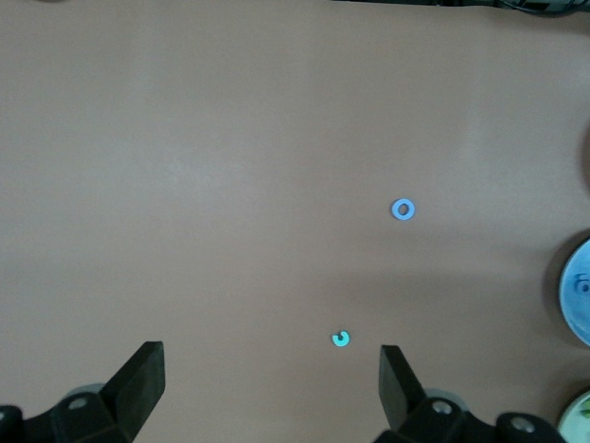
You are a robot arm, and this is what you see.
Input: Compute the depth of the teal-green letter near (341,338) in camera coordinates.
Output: 58.2 cm.
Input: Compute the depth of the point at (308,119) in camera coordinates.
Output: 56.8 cm.
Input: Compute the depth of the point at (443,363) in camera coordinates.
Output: 58.3 cm.
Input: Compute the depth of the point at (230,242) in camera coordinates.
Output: 57.8 cm.
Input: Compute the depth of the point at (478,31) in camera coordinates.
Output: 55.8 cm.
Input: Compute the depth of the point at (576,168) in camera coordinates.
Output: 56.6 cm.
